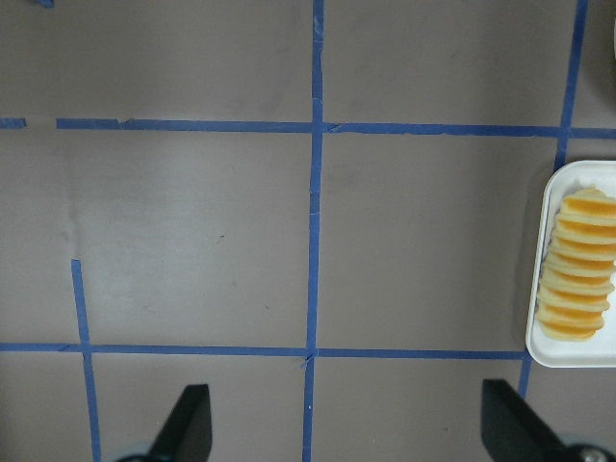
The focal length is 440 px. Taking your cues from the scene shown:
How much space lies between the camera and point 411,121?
1.397 feet

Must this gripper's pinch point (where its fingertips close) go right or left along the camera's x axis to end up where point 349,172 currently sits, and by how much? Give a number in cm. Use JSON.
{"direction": "right", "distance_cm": 2.5}

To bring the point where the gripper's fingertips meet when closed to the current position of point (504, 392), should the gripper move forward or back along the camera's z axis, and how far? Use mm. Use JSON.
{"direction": "back", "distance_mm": 26}

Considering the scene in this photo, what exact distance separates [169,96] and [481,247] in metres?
0.343

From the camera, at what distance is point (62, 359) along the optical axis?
0.491 m

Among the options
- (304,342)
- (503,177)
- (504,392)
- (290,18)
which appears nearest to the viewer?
(504,392)

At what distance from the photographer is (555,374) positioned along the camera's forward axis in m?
0.495

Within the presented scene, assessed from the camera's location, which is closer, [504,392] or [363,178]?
[504,392]

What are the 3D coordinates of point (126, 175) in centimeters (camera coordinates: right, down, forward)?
(-18.5, -5.2, 43.9)

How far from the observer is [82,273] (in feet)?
1.526

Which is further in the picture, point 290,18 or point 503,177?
point 503,177

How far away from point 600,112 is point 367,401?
38.3cm

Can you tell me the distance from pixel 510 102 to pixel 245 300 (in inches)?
12.94

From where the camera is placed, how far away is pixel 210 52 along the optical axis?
16.16 inches

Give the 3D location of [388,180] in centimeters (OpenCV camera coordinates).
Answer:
(7.4, -4.7, 44.0)

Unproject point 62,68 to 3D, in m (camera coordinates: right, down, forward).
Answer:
(-0.235, -0.149, 0.414)

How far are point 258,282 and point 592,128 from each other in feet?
1.192

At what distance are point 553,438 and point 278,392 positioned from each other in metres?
0.422

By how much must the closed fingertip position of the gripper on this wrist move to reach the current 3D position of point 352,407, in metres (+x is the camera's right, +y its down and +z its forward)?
(0.033, 0.144, 0.345)

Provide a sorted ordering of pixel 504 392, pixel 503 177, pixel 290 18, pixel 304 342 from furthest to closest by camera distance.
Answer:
1. pixel 304 342
2. pixel 503 177
3. pixel 290 18
4. pixel 504 392

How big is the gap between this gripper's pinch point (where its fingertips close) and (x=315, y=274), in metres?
0.305

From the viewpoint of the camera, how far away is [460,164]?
0.436 m

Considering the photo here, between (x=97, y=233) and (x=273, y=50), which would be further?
(x=97, y=233)

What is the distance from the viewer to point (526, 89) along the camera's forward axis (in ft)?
1.374

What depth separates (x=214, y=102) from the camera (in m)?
0.422

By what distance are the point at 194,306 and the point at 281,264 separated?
0.343 feet

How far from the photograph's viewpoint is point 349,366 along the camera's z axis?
0.491 meters
